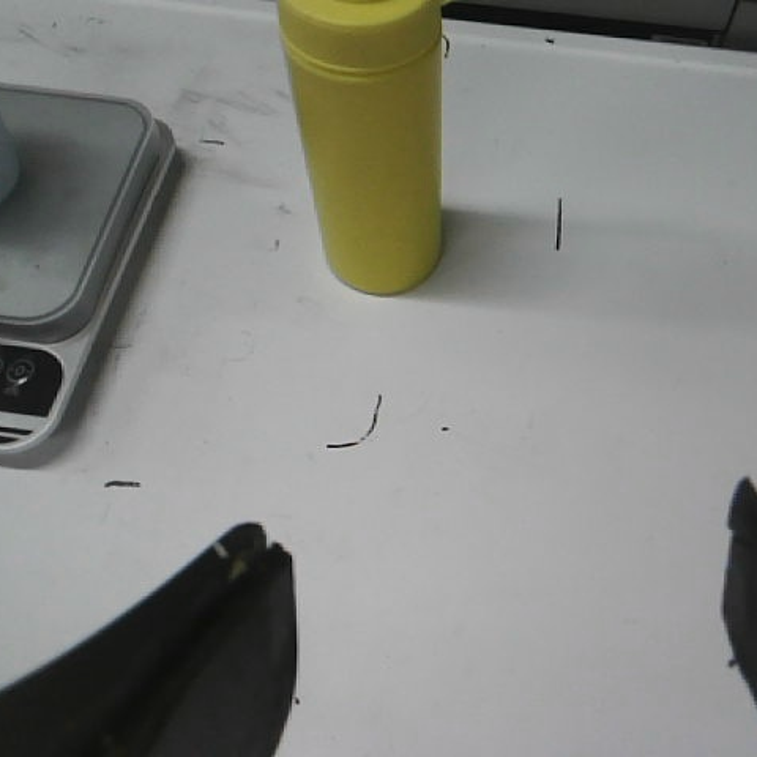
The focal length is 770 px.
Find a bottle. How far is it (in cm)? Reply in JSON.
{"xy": [361, 55], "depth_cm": 27.9}
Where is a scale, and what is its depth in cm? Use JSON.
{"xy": [71, 229], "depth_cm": 37.5}
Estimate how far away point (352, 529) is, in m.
0.35
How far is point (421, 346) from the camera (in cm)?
39.8
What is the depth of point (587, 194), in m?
0.46
